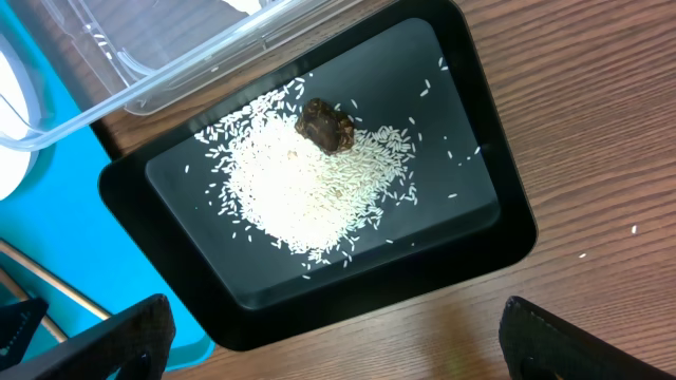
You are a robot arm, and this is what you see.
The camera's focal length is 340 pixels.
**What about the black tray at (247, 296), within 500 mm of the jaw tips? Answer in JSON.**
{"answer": true}

